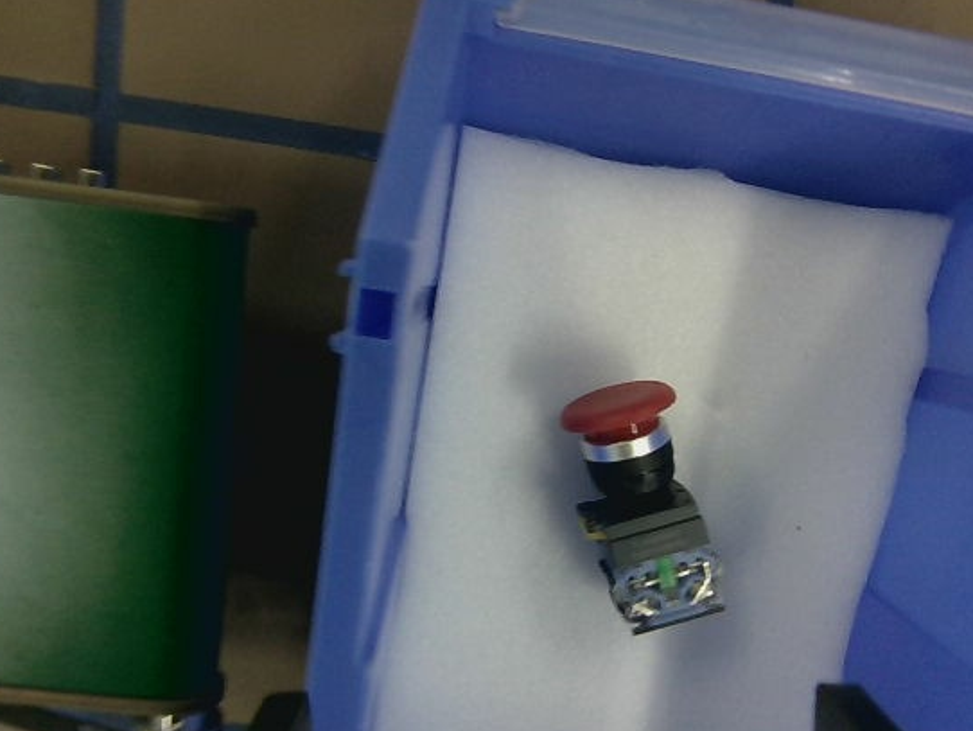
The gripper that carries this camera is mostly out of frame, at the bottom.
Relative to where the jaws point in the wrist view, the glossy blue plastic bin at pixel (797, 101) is 137 millimeters up.
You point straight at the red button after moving 25 millimeters right and 44 millimeters up.
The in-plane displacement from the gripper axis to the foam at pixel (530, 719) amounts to 1 millimeter right and 74 millimeters down.
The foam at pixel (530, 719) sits 160 millimeters from the gripper's fingertips.
